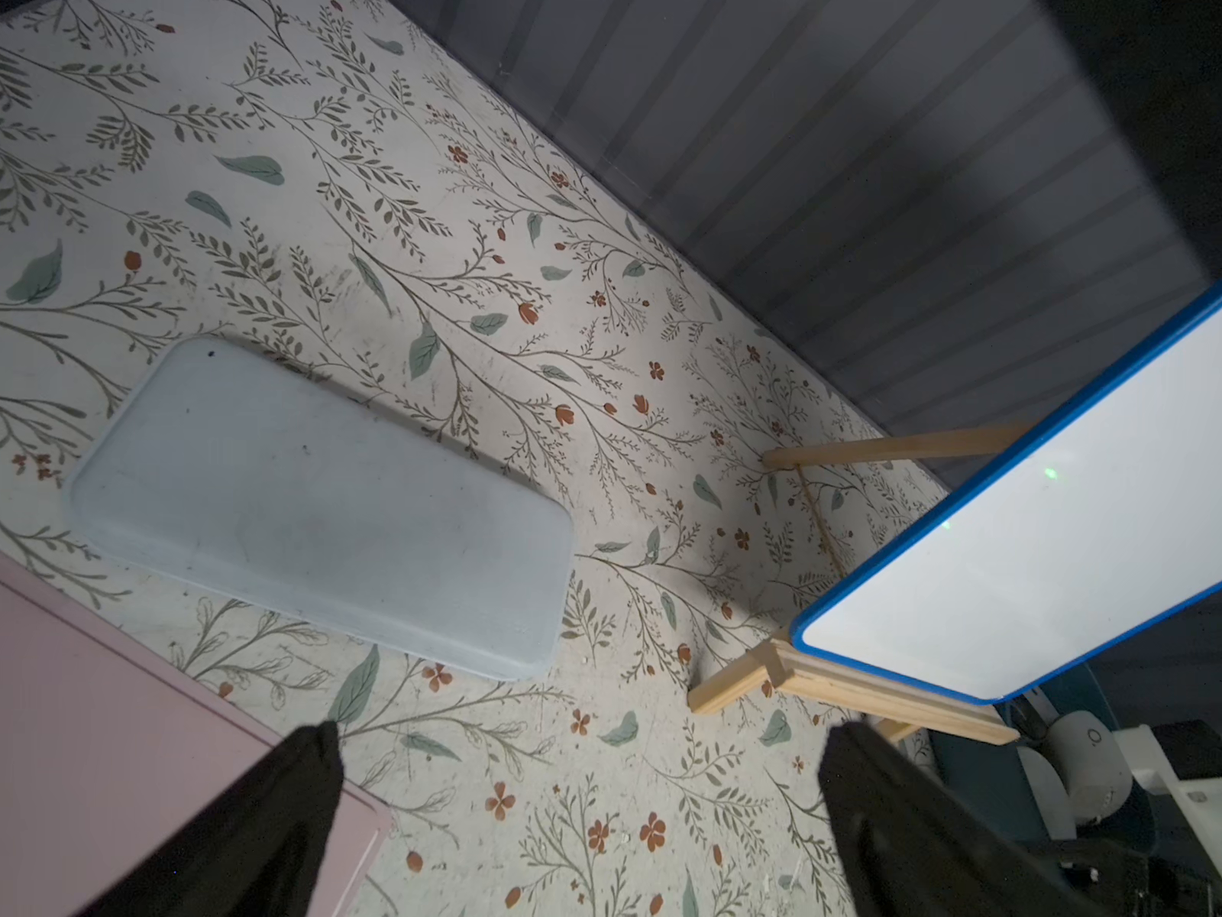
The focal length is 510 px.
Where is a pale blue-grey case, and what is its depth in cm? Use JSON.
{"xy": [334, 507], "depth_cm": 22.0}
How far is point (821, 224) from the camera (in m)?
0.481
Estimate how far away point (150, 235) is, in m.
0.248
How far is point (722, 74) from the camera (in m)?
0.415
